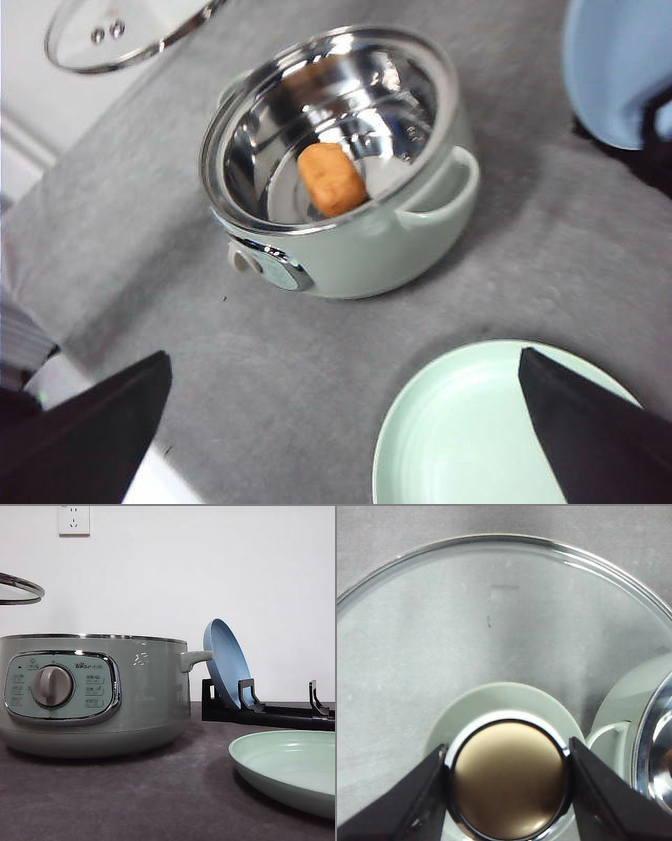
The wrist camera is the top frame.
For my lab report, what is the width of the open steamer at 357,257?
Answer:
8.7 inches.
